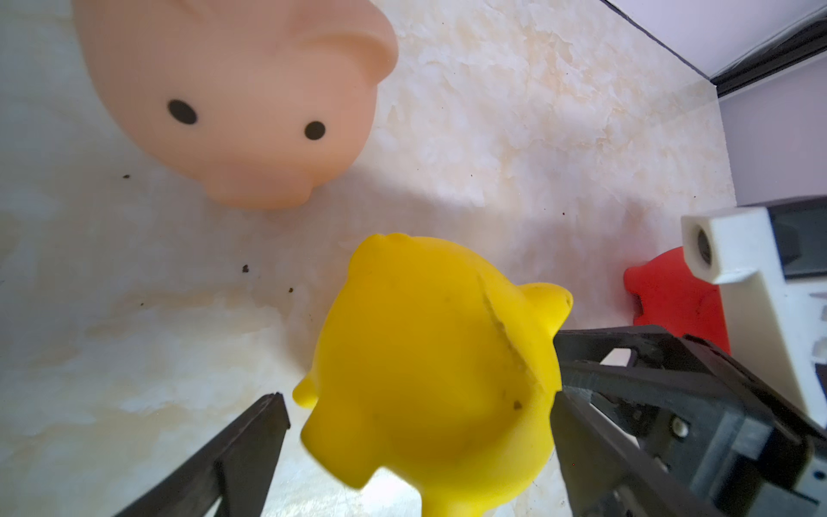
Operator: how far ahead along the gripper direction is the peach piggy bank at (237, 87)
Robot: 3.6 cm.
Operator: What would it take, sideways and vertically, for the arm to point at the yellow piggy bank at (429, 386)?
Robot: Right 0.4 cm and up 0.6 cm.
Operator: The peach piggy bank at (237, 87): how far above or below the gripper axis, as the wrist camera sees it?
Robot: Up 8.9 cm.
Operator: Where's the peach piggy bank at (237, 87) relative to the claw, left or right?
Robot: Left.
